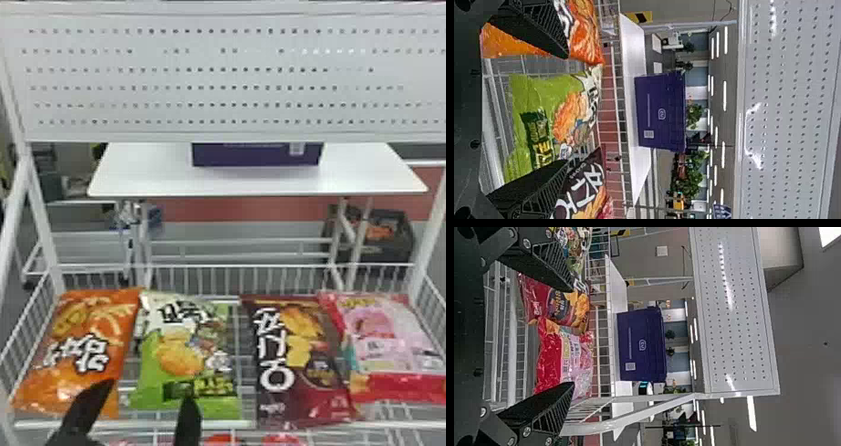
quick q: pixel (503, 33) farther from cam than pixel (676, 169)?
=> no
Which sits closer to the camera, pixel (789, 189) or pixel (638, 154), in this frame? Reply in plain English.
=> Pixel (789, 189), I think.
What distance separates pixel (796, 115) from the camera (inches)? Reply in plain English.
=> Pixel (796, 115) sits about 15.8 in away.
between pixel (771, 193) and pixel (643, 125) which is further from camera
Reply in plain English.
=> Farther: pixel (643, 125)
